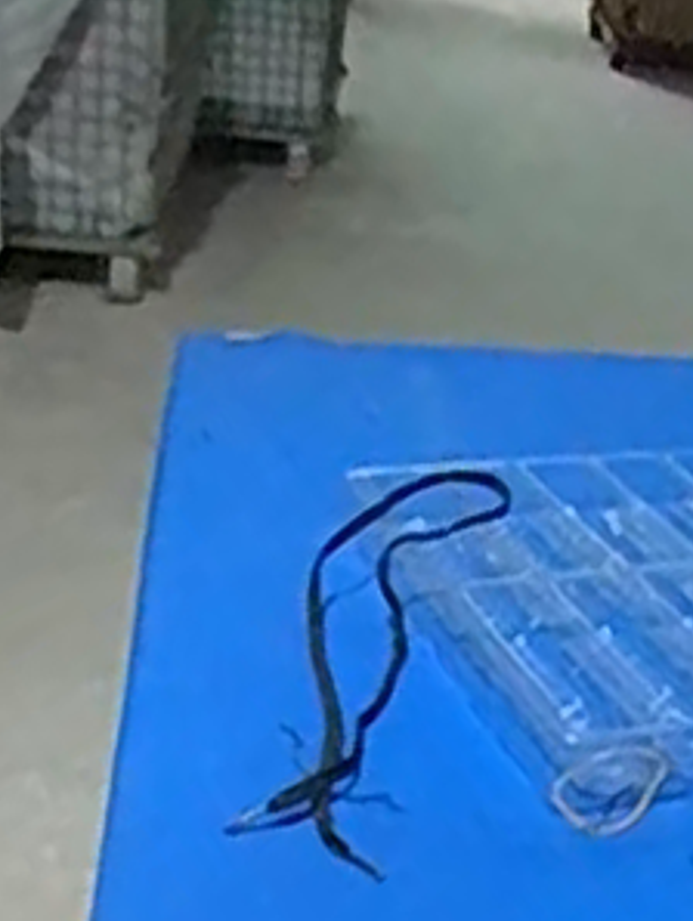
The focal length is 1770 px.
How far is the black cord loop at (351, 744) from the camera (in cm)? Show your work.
Edge pixels: (473, 468), (337, 859)
True span ~ 21.7 cm
Apparent span = sqrt((473 - 337)**2 + (859 - 468)**2) = 414 px
Depth = focal length * true span / apparent span = 1770 * 21.7 / 414 = 92.8 cm
